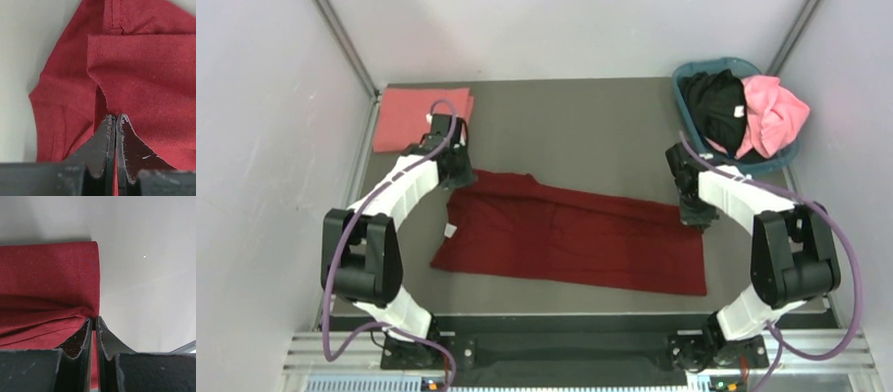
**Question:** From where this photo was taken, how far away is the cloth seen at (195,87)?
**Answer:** 192 millimeters

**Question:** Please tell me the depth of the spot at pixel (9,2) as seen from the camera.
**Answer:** 192 millimeters

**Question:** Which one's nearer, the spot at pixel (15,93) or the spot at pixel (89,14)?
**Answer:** the spot at pixel (89,14)

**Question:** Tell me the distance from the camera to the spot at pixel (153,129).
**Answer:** 185 millimeters

